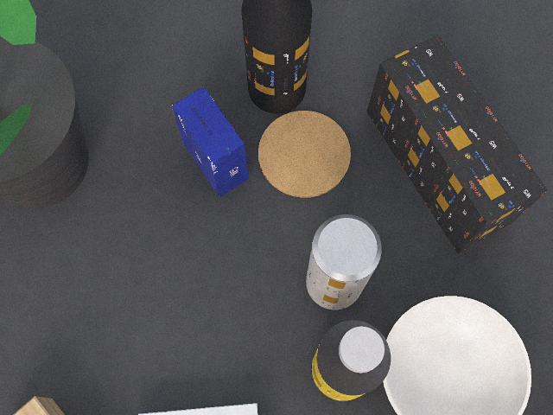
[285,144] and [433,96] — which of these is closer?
[433,96]

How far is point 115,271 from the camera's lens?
0.660m

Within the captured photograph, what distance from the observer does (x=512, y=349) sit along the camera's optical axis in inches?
24.05

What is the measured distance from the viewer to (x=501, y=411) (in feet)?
1.973

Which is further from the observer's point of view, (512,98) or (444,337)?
(512,98)

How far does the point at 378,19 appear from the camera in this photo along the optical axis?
0.745m

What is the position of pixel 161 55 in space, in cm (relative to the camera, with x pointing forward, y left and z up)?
(73.2, 12.1, 15.9)

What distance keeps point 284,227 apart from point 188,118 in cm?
14.4

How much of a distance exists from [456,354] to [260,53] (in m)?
0.321

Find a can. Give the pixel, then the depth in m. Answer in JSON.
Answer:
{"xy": [342, 260], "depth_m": 0.525}

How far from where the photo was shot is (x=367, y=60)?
73.0 centimetres

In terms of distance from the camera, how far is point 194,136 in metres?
0.605

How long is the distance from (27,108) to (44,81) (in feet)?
0.305

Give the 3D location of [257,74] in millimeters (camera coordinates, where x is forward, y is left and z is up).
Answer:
(646, 17, 123)

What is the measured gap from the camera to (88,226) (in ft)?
2.211

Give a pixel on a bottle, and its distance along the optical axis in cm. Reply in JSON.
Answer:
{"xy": [350, 360], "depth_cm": 47.0}

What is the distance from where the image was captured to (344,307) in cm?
63.7

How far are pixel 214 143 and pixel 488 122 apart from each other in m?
0.237

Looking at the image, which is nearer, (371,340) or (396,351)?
(371,340)
